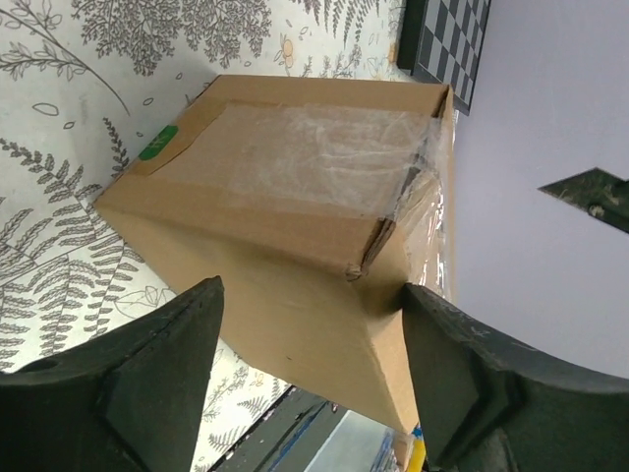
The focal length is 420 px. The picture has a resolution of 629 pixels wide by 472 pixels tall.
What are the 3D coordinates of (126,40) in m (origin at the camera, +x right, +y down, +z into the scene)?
(-0.075, -0.078, 0.169)

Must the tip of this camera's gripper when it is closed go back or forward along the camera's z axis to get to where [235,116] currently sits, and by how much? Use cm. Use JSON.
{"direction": "forward", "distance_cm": 3.5}

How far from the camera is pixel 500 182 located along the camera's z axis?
28.47 inches

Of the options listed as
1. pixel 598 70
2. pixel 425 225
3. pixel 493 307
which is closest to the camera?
pixel 425 225

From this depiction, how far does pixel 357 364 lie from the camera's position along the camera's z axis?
0.544 feet

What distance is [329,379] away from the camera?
0.203 metres

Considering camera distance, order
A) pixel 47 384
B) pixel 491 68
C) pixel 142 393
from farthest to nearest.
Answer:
pixel 491 68
pixel 142 393
pixel 47 384

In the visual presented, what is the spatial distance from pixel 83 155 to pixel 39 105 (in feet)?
0.075

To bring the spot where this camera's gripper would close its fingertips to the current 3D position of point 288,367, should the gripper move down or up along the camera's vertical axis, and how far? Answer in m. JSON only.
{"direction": "down", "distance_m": 0.051}

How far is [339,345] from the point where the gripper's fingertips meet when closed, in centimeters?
2.6

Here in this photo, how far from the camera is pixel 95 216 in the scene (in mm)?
174

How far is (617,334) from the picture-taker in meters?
0.698

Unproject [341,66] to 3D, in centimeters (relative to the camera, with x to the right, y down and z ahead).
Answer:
(2.1, -13.0, 32.4)

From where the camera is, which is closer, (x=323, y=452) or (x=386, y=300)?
(x=386, y=300)

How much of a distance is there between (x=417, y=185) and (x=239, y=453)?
0.269 meters

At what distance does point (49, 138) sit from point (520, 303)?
0.790m

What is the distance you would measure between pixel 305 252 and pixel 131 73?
11.4 centimetres

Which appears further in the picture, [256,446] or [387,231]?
[256,446]

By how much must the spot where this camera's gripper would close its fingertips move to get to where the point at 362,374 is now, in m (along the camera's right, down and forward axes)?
(0.020, 0.036, 0.022)

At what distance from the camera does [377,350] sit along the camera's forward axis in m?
0.147

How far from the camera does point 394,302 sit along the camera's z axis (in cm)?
14.3

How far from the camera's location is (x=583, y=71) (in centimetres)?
62.4

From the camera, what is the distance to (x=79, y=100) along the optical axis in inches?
6.22

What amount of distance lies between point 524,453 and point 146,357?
68 mm

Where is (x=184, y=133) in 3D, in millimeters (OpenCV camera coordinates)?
(-57, -45, 187)

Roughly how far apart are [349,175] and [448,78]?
0.451 meters

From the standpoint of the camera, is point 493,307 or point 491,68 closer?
point 491,68
